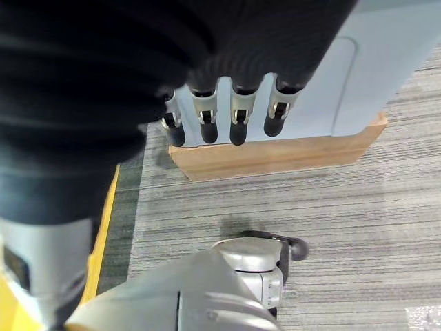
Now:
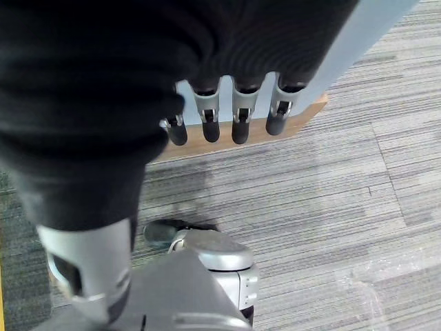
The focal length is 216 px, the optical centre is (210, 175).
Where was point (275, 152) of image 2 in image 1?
[336, 177]
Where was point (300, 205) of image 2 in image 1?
[363, 231]
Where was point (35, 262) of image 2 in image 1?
[117, 248]
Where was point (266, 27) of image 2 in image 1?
on the gripper
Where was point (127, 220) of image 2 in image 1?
on the gripper
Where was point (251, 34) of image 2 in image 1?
on the gripper
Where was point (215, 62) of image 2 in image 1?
on the gripper
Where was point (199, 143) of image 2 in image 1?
[260, 160]
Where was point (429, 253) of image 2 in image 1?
out of view
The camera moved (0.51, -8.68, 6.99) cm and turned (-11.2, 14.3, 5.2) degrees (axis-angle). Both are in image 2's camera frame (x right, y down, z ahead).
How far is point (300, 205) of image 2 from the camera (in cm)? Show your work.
Same point in image 1: (363, 231)
Lens distortion: small
Without the rotation = (363, 231) rotated by (11.2, -14.3, -5.2) degrees = (292, 174)
Disparity in y = 174 − 205 = -31 px
Pixels from centre = 174 − 175 = -1 px
Depth = (focal length × move down − pixels from centre × move ahead) ÷ disparity = (216 × (-8.68) − (-1) × 6.99) ÷ (-31) = (-1874.88 − (-6.99)) ÷ (-31) = -1867.89 ÷ (-31) = 60.3 cm
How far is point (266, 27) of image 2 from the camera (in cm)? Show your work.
Same point in image 1: it moves with the camera, so can't triangulate
Depth by eye ≈ 6.5 cm
